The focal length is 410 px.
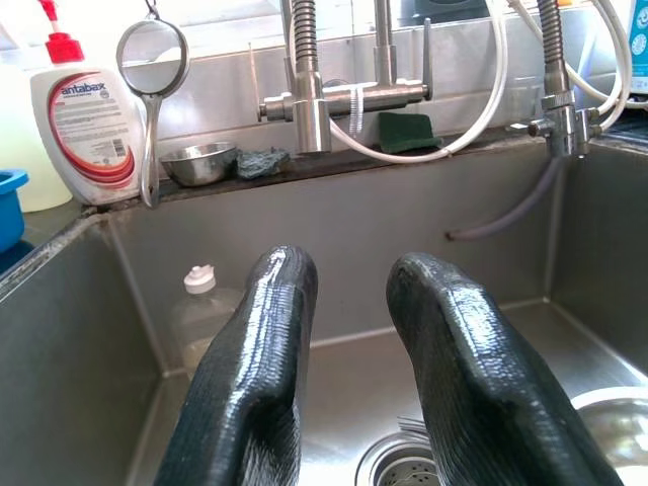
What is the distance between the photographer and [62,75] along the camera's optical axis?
1.215 feet

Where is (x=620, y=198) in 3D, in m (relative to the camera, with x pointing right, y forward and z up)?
(0.289, 0.400, 0.043)

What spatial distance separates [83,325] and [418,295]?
1.167 ft

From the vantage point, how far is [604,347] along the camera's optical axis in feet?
1.469

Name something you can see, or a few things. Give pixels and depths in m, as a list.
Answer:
- white soap bottle (89, 127): 0.389 m

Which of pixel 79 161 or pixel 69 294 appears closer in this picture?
pixel 69 294

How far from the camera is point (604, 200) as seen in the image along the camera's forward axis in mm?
420

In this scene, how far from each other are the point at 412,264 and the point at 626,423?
1.150 ft

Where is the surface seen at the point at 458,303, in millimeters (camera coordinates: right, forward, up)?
(22, 69, -11)

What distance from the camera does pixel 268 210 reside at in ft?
1.450

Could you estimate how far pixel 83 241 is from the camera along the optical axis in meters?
0.373

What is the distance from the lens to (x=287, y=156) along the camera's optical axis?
44.0cm

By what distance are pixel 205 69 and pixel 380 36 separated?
19.3 cm

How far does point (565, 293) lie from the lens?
19.72 inches

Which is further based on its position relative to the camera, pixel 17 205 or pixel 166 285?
pixel 166 285

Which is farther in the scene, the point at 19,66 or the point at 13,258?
the point at 19,66

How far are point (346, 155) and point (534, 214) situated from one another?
243 millimetres

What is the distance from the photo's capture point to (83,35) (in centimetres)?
39.8
